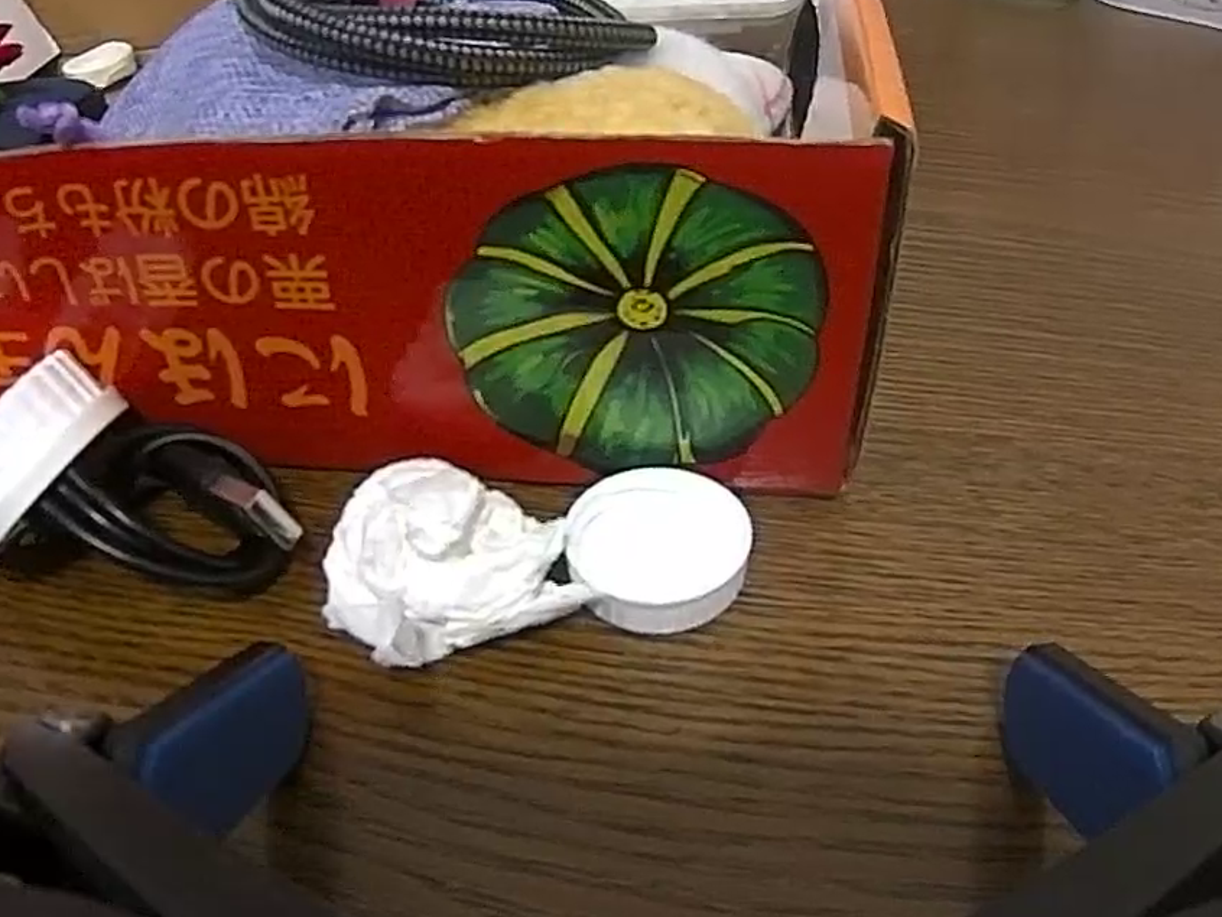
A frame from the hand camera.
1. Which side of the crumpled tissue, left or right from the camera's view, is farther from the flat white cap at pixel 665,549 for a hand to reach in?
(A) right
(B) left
B
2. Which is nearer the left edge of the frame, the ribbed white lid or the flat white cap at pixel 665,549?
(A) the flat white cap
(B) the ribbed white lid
B
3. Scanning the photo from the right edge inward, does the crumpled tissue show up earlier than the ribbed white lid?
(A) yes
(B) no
A
